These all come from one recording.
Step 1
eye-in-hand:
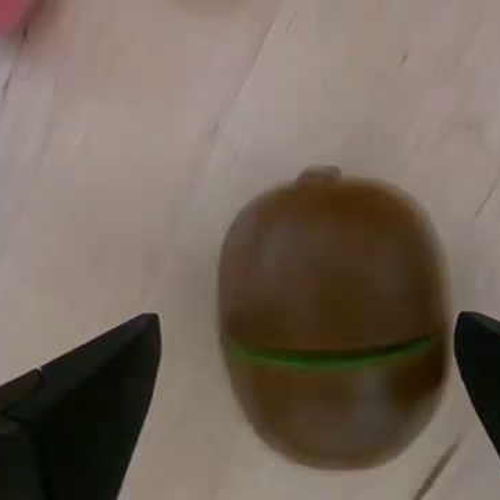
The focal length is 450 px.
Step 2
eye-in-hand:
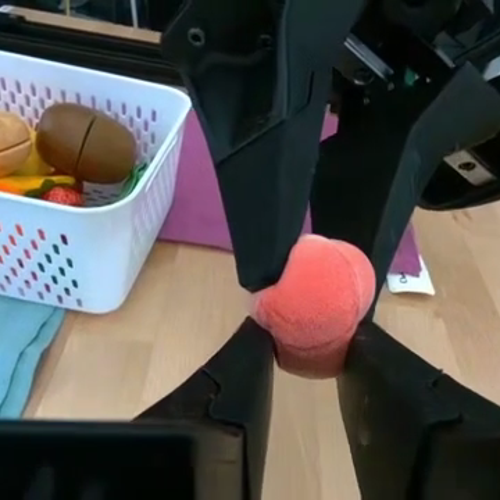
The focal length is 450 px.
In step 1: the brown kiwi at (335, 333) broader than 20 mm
Yes.
